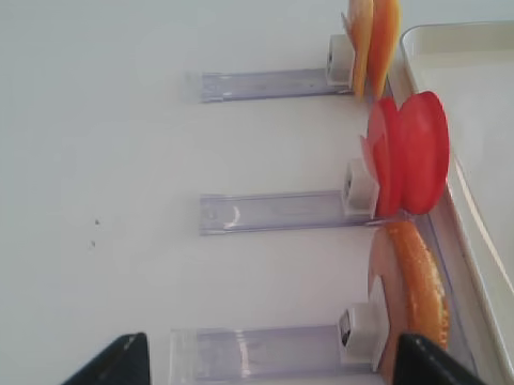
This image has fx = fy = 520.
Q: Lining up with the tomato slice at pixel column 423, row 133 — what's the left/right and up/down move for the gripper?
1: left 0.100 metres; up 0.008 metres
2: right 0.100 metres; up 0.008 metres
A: 2
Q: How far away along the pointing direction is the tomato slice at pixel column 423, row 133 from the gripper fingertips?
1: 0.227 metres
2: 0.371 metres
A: 1
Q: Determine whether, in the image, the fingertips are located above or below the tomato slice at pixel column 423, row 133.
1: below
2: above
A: 1
